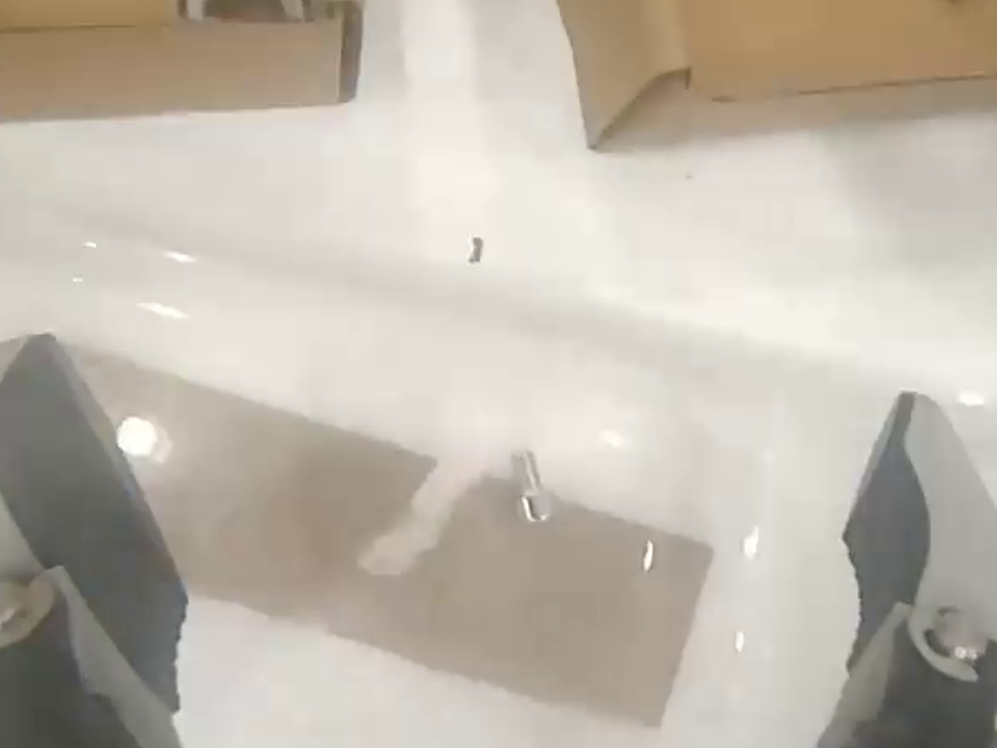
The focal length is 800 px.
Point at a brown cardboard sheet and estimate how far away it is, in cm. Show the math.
Position in the image: (287, 515)
Opposite edges: (337, 634), (395, 446)
Apparent span = √((395 - 337)² + (634 - 446)²) = 197 px
Actual span ≈ 5.9 cm
Depth = focal length × actual span / apparent span = 800 × 5.9 / 197 = 24.0 cm
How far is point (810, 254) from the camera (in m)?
0.274
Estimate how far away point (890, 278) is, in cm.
28.1
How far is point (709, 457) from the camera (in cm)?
26.3
